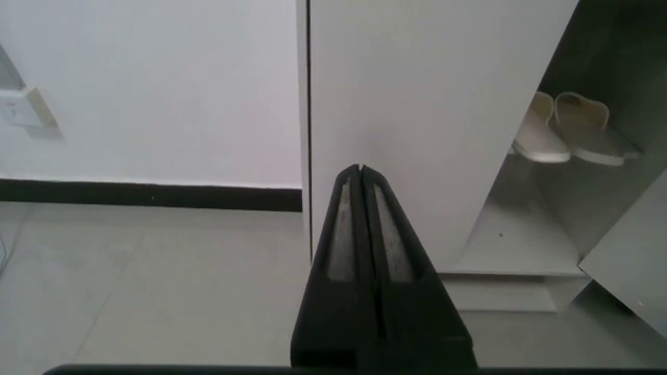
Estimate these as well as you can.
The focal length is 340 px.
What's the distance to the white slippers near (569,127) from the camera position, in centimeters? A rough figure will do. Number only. 47
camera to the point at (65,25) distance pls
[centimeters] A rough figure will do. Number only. 53
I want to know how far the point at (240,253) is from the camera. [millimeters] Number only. 689
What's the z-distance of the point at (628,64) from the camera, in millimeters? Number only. 475
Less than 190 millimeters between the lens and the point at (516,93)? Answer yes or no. No
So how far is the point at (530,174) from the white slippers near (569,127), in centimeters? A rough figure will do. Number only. 23
